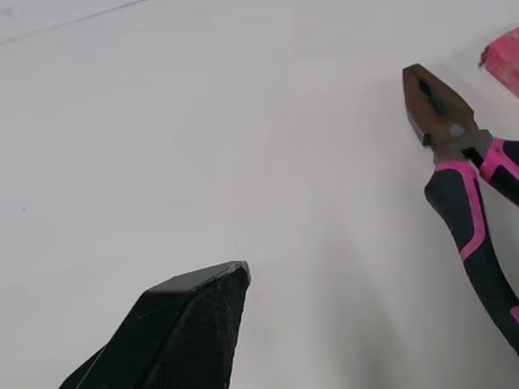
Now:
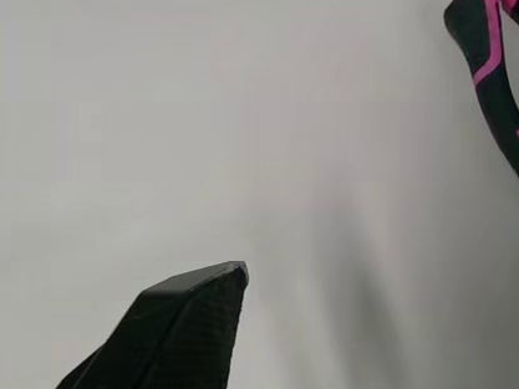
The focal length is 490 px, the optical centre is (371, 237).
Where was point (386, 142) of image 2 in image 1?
[378, 326]
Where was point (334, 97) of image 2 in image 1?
[321, 281]
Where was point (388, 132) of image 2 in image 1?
[380, 315]
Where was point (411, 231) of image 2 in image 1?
out of view
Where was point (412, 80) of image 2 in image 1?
[399, 257]
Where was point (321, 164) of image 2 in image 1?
[313, 355]
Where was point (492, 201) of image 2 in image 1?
[493, 384]
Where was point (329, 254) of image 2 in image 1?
out of view
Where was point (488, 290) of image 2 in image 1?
out of view
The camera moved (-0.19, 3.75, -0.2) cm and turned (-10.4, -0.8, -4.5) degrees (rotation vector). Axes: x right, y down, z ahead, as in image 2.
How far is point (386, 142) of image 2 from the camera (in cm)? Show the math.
Match in image 1: (378, 326)
Lens distortion: small
With the camera's turn undone = (378, 326) rotated by (10.4, 0.8, 4.5) degrees = (381, 237)
Shift in y = 237 − 142 = 95 px
Pixels from centre = 237 − 237 = 0 px
Depth = (focal length × move down − pixels from centre × move ahead) / shift = (490 × 3.75 − 0 × (-0.2)) / 95 = (1837.5 − 0) / 95 = 1837.5 / 95 = 19.3 cm
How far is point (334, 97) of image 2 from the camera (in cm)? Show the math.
Match in image 1: (321, 281)
Lens distortion: small
With the camera's turn undone = (321, 281) rotated by (10.4, 0.8, 4.5) degrees = (328, 188)
Shift in y = 188 − 97 = 91 px
Pixels from centre = 188 − 237 = -49 px
Depth = (focal length × move down − pixels from centre × move ahead) / shift = (490 × 3.75 − (-49) × (-0.2)) / 91 = (1837.5 − 9.8) / 91 = 1827.7 / 91 = 20.1 cm
